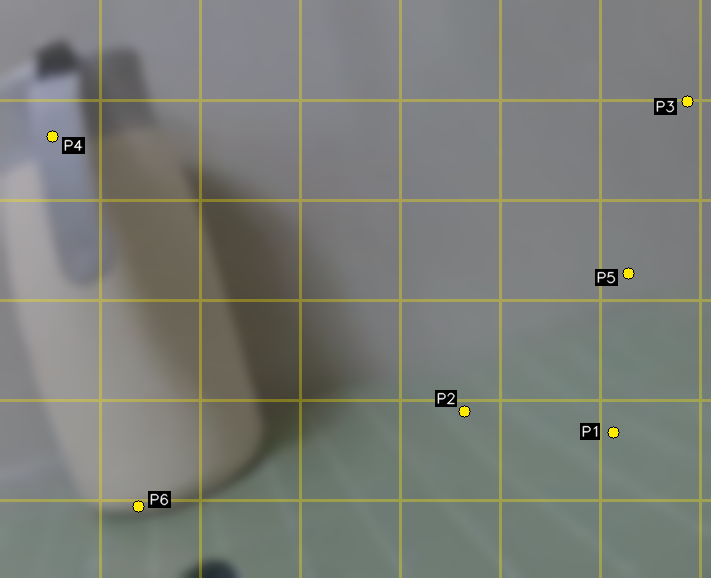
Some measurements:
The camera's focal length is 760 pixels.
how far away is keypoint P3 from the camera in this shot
59.8 cm

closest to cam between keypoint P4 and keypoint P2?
keypoint P4

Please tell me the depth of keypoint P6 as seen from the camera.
41.5 cm

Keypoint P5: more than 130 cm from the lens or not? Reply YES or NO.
NO

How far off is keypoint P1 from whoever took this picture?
37.2 cm

